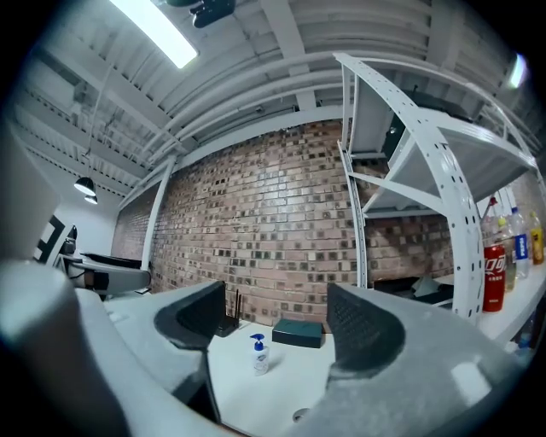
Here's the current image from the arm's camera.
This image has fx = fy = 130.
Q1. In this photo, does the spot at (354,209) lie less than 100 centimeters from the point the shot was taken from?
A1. Yes.

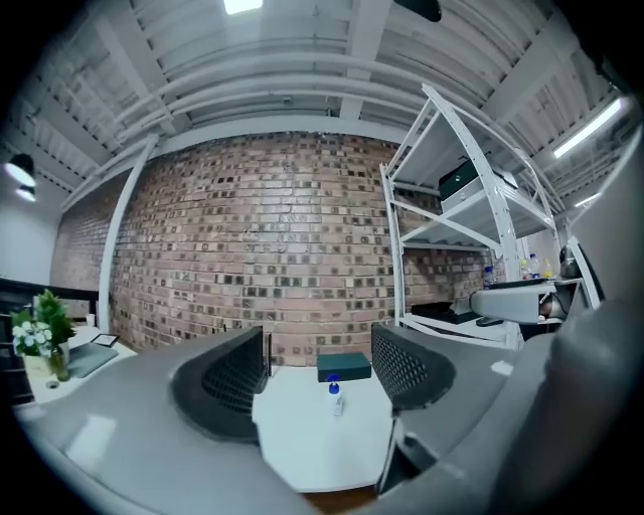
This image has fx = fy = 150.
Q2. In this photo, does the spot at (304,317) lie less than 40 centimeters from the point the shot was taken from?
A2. No.

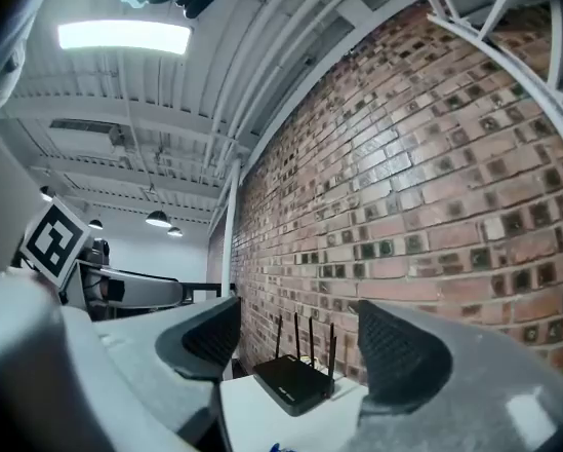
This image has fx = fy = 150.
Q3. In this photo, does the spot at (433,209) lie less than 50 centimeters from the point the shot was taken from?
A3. Yes.

